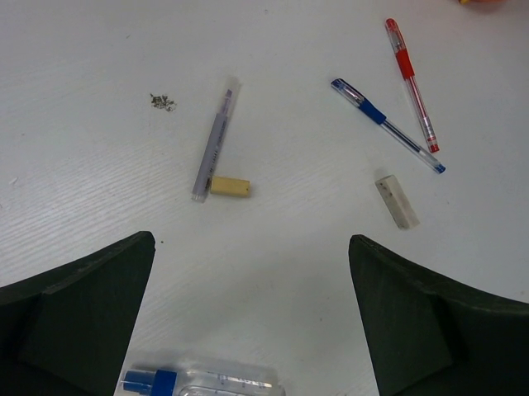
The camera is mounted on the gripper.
> Is the separation between the blue pen located at (359, 101) and the tool tip below 100 millimetres? Return a boolean.
false
> sideways move needed to align with the beige stub located at (388, 186)? Roughly is fine. Say it as you would aloud.
one hundred twenty-six millimetres right
> For alignment with the red pen located at (395, 37), would you move the gripper left or right?
right
